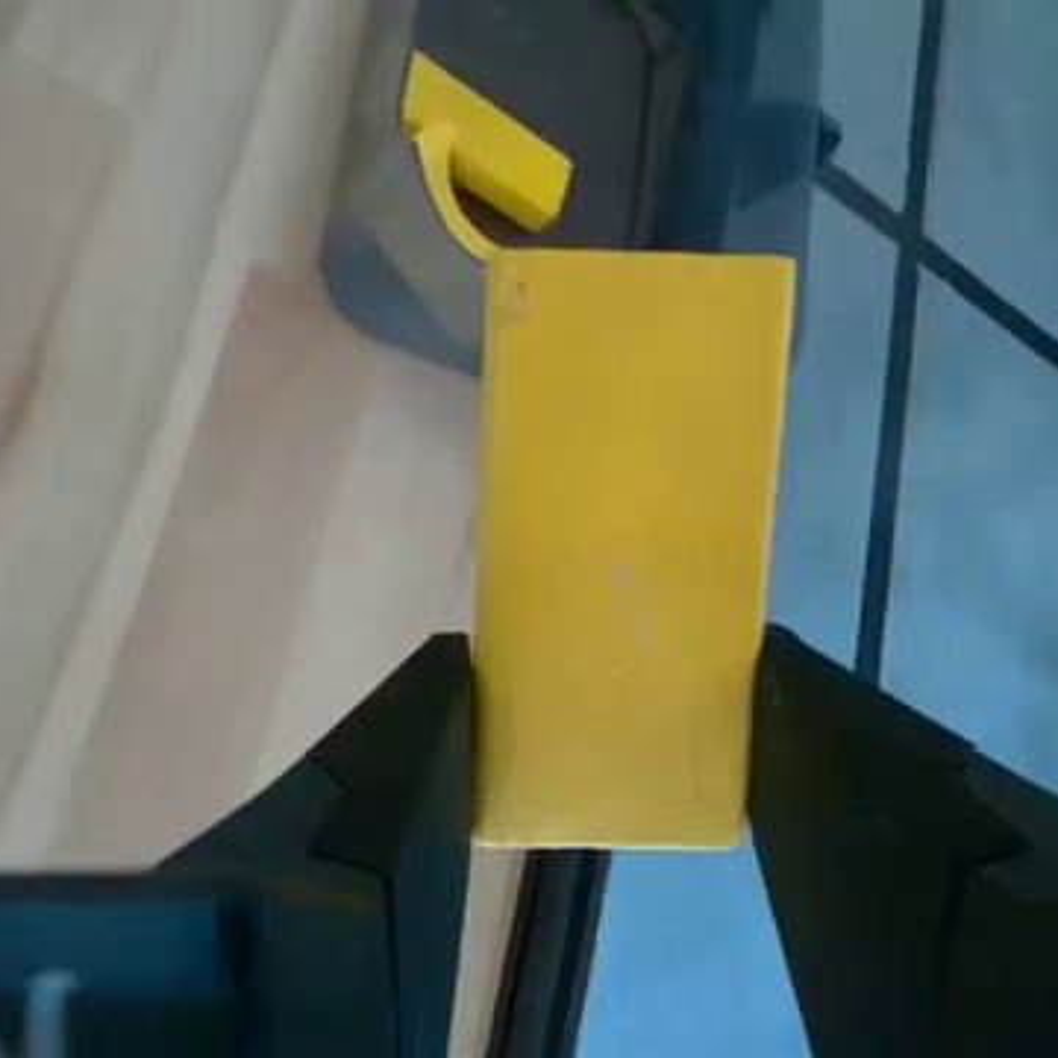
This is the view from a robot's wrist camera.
What does the yellow block at (x=630, y=548) measure across?
0.029 m
Quick question, how long is the yellow block at (x=630, y=548)?
0.060 m
